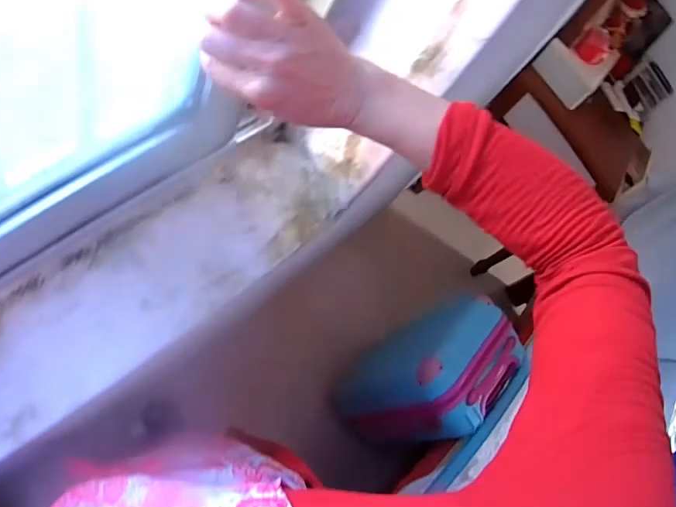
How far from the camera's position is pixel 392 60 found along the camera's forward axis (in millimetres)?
414

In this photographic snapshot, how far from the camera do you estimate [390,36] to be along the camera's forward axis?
0.402m

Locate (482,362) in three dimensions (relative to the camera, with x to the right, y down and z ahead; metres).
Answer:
(0.340, 0.244, 1.041)

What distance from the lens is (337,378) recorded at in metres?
1.214

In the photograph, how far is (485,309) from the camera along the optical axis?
1.250 meters

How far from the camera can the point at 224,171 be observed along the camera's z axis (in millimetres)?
515

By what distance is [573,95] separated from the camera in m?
1.301

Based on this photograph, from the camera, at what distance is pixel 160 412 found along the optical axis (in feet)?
3.669

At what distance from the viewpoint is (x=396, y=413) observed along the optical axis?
3.630 ft

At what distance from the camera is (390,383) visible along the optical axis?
1123mm
